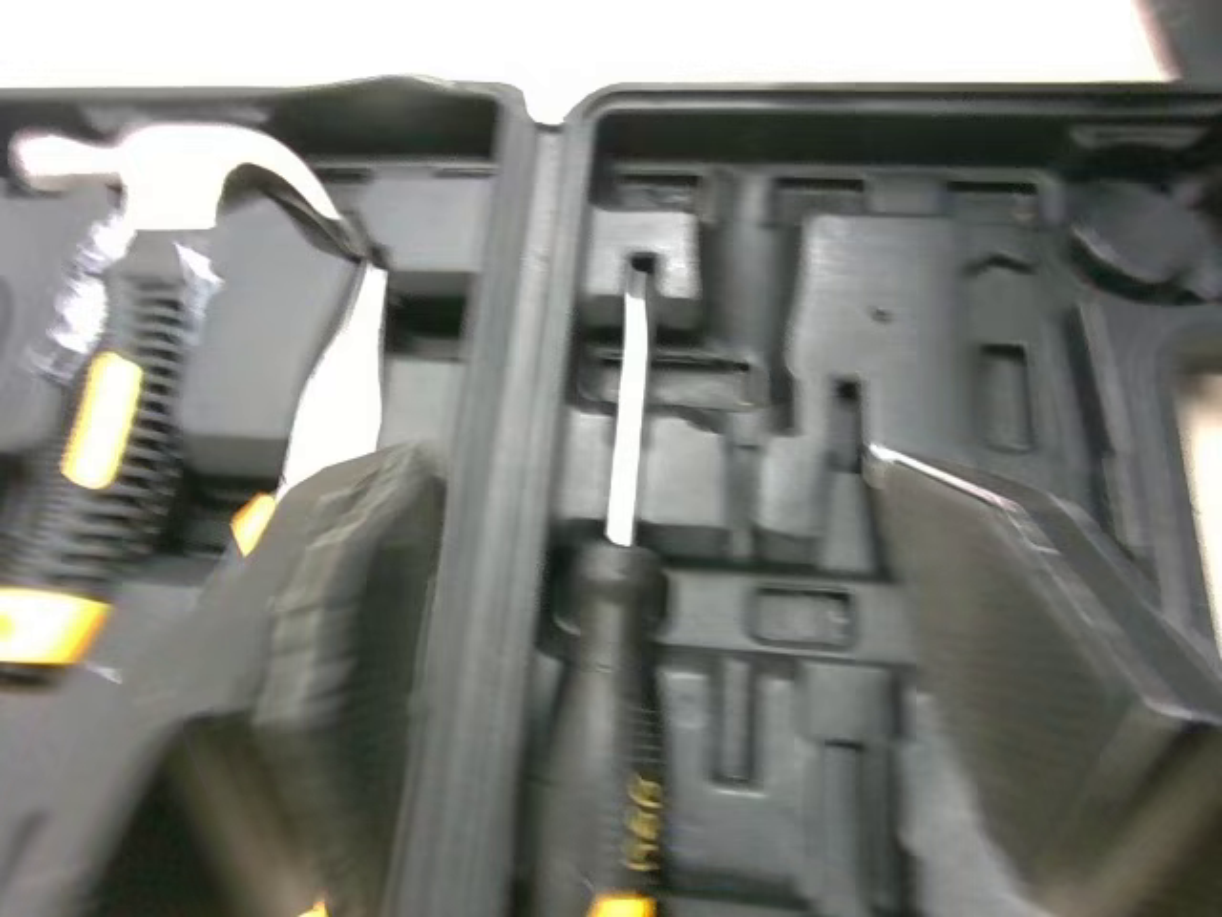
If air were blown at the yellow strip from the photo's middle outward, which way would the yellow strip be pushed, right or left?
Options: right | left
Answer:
left
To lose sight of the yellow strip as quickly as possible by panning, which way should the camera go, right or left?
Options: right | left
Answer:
right
